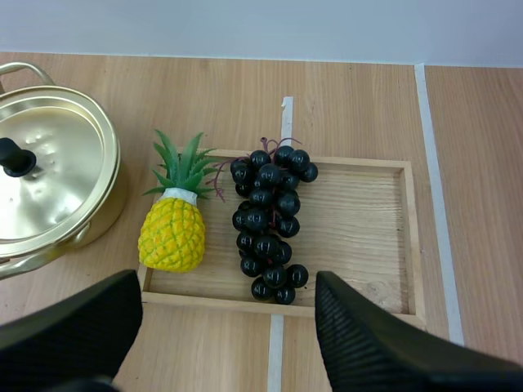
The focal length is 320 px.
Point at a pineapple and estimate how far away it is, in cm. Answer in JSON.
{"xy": [172, 242], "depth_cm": 26.2}
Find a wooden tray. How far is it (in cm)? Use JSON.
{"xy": [356, 216], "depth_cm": 32.4}
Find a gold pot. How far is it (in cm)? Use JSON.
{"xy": [64, 180], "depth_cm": 27.7}
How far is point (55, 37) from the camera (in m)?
0.404
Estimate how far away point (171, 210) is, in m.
0.273
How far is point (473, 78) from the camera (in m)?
0.388
